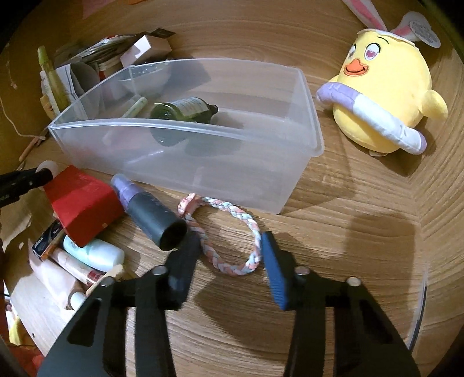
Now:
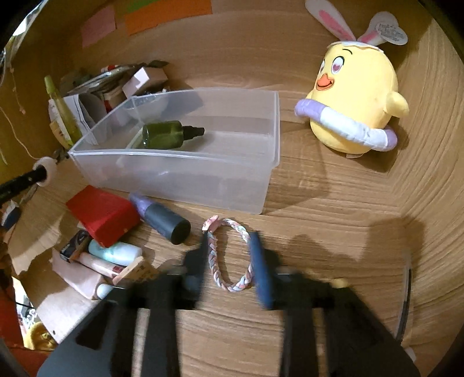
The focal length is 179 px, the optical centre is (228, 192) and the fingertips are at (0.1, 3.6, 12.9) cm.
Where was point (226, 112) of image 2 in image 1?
[240, 89]
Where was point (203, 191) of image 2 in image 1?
[205, 178]
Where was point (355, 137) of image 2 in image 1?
[391, 133]
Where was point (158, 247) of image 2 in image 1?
[145, 250]
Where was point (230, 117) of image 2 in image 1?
[244, 95]
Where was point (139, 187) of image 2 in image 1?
[126, 170]
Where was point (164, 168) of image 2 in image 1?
[158, 145]
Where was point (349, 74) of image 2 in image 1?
[384, 63]
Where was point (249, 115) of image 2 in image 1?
[266, 94]
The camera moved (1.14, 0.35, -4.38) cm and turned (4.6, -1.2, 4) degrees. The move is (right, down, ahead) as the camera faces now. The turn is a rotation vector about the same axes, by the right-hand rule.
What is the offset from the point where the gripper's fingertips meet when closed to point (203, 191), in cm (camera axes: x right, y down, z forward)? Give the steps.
In image 1: (205, 178)
Lens distortion: small
With the camera's turn undone = (205, 178) rotated by (-4.6, 1.2, -4) degrees = (208, 194)
Disparity in x = 208 - 203 = 5 px, too small to triangulate
Estimated depth ≈ 17.2 cm
Right of the camera = (x - centre x) * depth / focal length = (203 - 228) * 17.2 / 179 = -2.4 cm
Down from the camera = (y - centre y) * depth / focal length = (191 - 192) * 17.2 / 179 = -0.1 cm
Offset = (right, down, depth) - fingertips = (-2.4, -0.1, 17.2) - (0.1, 3.6, 12.9) = (-2.5, -3.7, 4.3) cm
Is that point where the fingertips would close? no
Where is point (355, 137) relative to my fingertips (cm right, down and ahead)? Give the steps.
In image 1: (391, 133)
Lens distortion: too large to triangulate
Estimated depth ≈ 15.3 cm
Right of the camera ≈ 13.8 cm
Down from the camera ≈ -6.0 cm
Offset = (right, down, depth) - fingertips = (13.8, -6.0, 15.3) - (0.1, 3.6, 12.9) = (13.7, -9.6, 2.4) cm
Is that point where the fingertips would close? no
